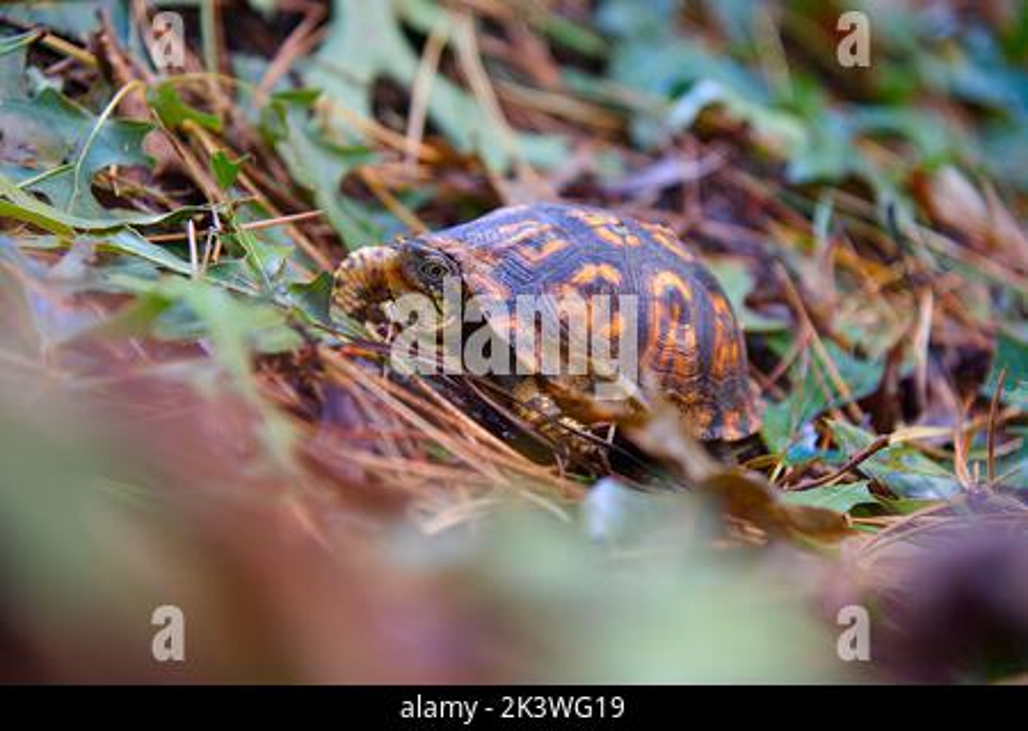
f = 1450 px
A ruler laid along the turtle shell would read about 12.4 centimetres.
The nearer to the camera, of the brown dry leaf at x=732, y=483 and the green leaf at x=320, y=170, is the brown dry leaf.
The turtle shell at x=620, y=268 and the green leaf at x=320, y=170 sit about 14.1 centimetres from each other.
